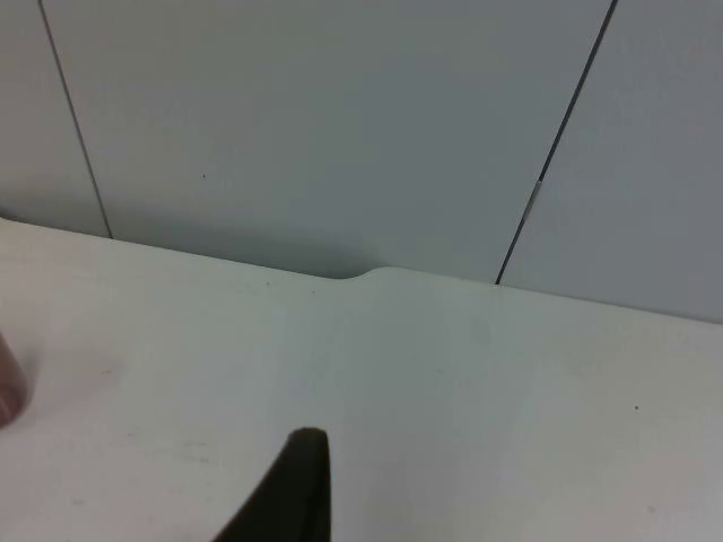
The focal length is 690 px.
| pixel (52,462) or pixel (232,189) in front | pixel (52,462) |
| camera-to-pixel (698,489) distance | 58.0 cm |
| the white table at pixel (475,395) distance from viewpoint | 61.7 cm |
